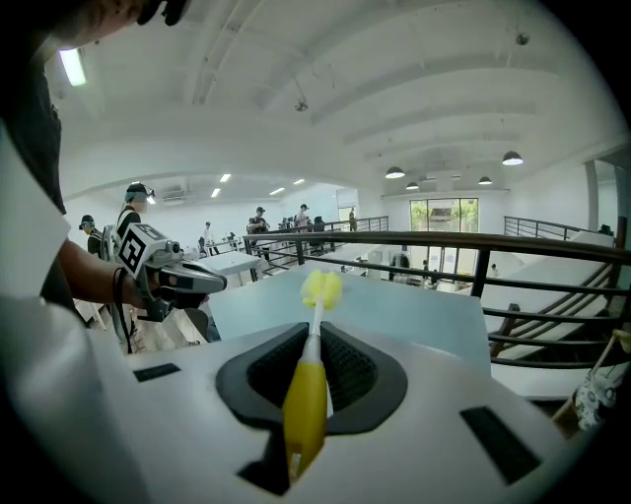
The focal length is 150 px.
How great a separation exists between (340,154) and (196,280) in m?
5.13

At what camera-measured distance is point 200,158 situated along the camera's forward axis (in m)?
2.21

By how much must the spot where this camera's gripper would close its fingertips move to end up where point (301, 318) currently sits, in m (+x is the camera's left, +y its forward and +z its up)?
(0.042, 0.459, -0.221)

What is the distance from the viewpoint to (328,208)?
5.96 metres

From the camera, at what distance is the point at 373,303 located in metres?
0.61

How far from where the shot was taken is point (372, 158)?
15.075 ft

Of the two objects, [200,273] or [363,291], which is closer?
[200,273]

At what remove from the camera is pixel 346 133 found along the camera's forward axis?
3419mm

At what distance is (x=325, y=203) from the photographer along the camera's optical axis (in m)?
6.01

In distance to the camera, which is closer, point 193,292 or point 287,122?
point 193,292

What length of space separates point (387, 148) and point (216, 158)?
478.8cm

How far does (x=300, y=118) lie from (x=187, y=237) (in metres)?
5.73

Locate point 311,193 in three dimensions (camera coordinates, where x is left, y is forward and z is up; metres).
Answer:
(0.105, 6.193, 2.466)

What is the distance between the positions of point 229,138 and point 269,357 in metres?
3.74

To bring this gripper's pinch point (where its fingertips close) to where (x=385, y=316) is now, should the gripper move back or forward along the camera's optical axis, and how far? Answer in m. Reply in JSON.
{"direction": "forward", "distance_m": 0.409}

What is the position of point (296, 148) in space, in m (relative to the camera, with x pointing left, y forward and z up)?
(0.440, 3.363, 2.624)

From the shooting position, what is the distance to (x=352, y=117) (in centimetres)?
281.8

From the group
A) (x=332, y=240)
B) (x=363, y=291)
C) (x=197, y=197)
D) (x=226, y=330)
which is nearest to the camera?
(x=226, y=330)

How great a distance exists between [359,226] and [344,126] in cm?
344.8

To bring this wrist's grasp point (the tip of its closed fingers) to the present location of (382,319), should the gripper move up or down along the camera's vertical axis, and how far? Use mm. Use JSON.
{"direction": "down", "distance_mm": 209}

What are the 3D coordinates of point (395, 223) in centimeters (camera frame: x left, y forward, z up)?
(-380.4, 631.0, 122.1)

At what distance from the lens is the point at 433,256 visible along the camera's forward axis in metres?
5.57

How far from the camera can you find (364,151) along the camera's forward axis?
13.818ft

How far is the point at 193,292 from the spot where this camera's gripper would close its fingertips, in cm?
26.4

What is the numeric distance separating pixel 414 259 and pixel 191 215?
9.95 meters

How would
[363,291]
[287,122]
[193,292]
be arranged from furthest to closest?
1. [287,122]
2. [363,291]
3. [193,292]

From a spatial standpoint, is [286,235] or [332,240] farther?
[286,235]
